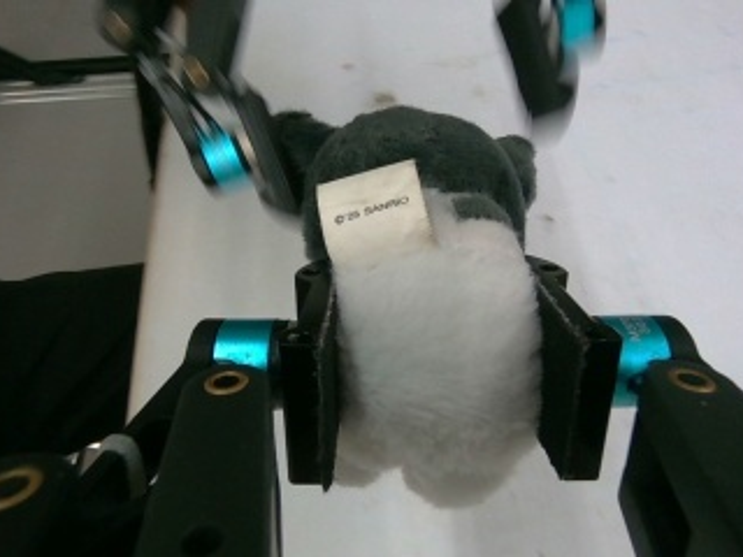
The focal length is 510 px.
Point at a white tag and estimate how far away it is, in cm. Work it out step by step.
Location: (372, 203)
Opposite edges: (324, 228), (423, 203)
Apparent span = sqrt((423 - 324)^2 + (228 - 203)^2) = 102 px
True span: about 1.9 cm
Distance = focal length * true span / apparent span = 510 * 1.9 / 102 = 9.5 cm
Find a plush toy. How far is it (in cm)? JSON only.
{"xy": [439, 335], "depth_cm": 8.7}
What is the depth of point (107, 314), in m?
0.45
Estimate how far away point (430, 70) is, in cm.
40.7
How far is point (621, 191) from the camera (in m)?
0.34
